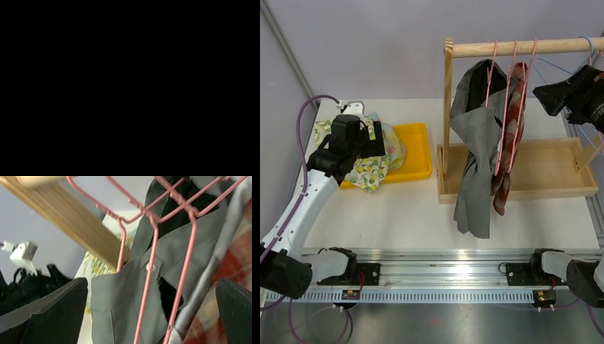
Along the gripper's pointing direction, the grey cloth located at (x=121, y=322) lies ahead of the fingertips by 0.038 meters.
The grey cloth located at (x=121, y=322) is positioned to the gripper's left.
